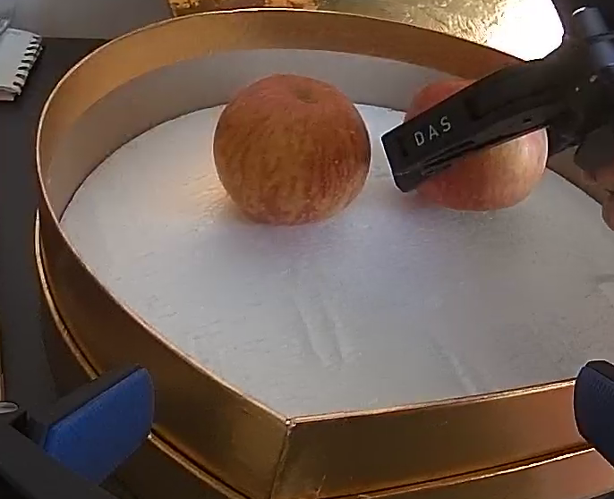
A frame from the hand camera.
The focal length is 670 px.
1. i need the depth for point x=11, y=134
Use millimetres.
Approximately 391 mm
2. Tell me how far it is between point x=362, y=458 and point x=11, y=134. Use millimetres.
Approximately 322 mm
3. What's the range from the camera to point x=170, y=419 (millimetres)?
Approximately 189 mm
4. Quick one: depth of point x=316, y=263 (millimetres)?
Approximately 325 mm
